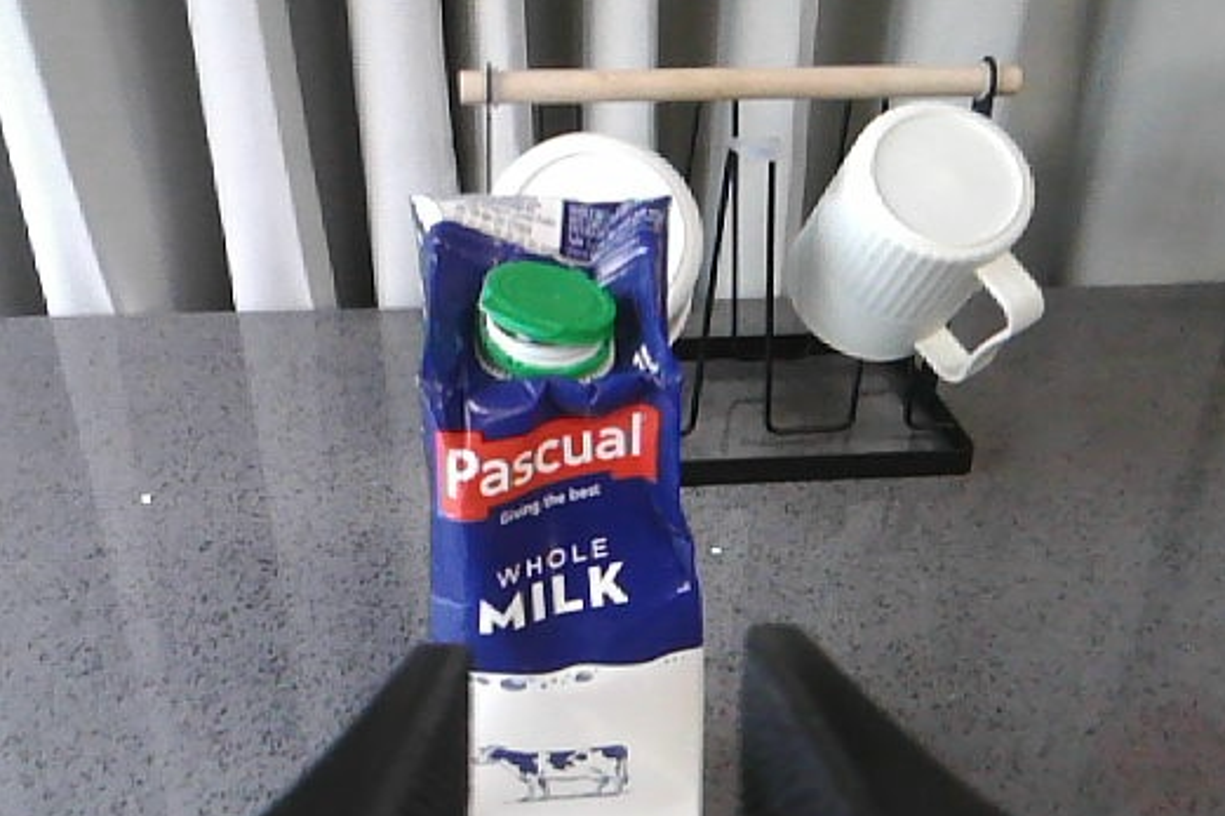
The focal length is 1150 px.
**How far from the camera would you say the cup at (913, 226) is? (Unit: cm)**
44.9

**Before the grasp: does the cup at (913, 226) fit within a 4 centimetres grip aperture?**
Nope

